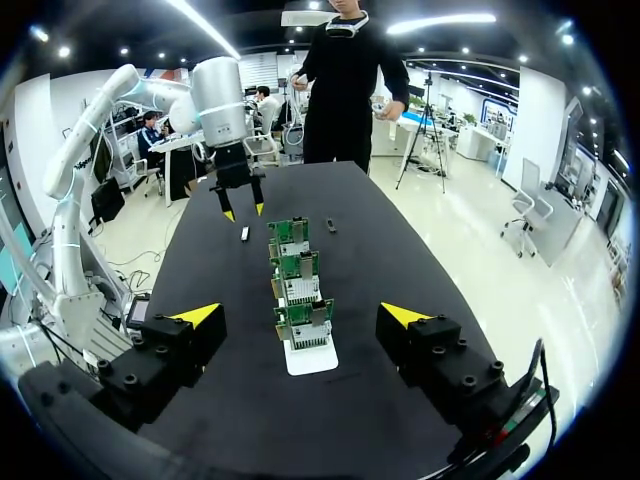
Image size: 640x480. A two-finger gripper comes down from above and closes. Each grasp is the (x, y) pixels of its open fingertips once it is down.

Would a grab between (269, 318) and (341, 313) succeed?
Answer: Yes

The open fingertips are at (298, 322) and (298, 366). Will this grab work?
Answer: No

